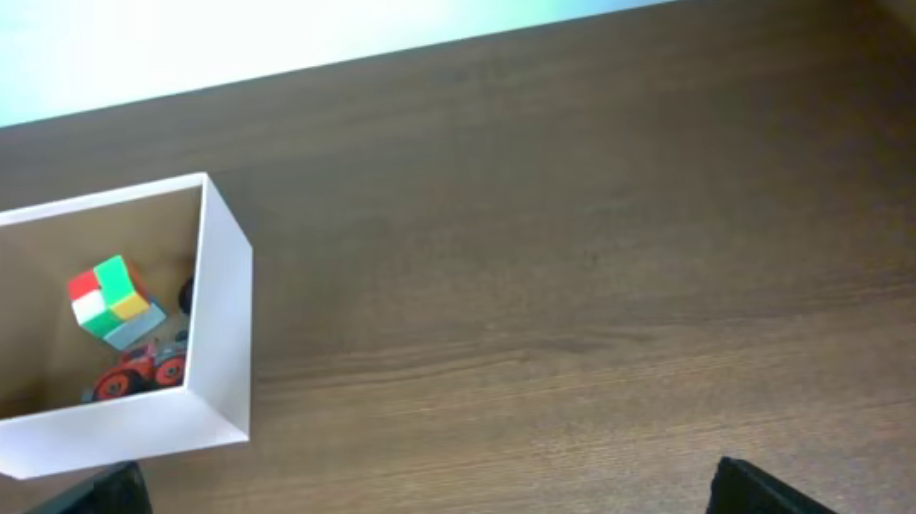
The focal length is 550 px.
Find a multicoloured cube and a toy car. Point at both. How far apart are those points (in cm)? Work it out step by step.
Multicoloured cube: pixel (108, 298), depth: about 44.7 cm
Toy car: pixel (150, 368), depth: about 40.8 cm
Difference across the image: about 7.4 cm
Depth difference = 44.7 - 40.8 = 3.9 cm
Total distance = sqrt(difference across the image^2 + depth difference^2) = sqrt(7.4^2 + 3.9^2) = 8.4 cm
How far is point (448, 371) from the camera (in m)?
0.429
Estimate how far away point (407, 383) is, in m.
0.428
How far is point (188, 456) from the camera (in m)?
0.419
